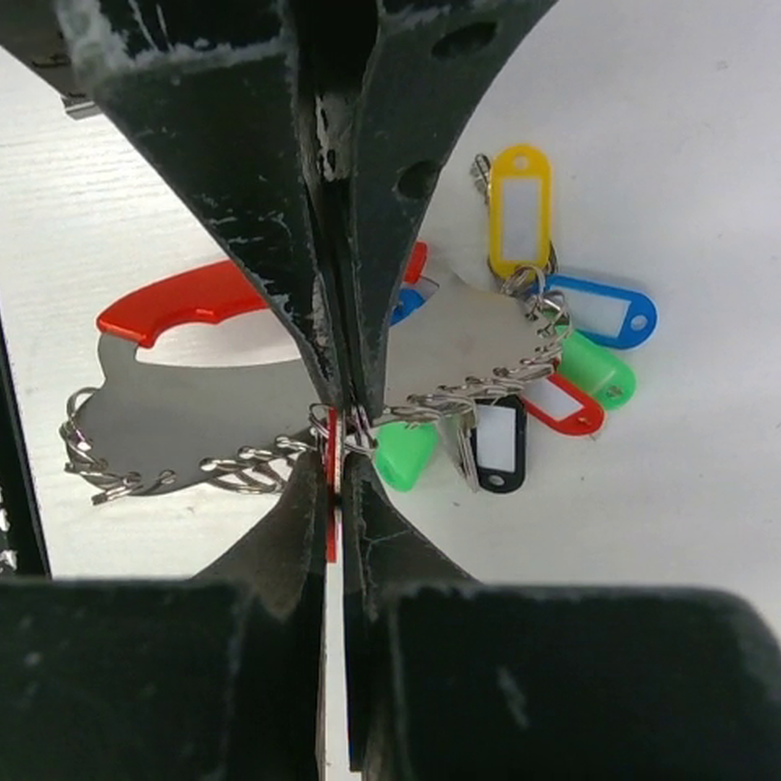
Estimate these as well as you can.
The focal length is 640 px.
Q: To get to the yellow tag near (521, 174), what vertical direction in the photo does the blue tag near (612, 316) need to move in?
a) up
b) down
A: a
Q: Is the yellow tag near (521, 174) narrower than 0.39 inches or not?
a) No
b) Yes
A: a
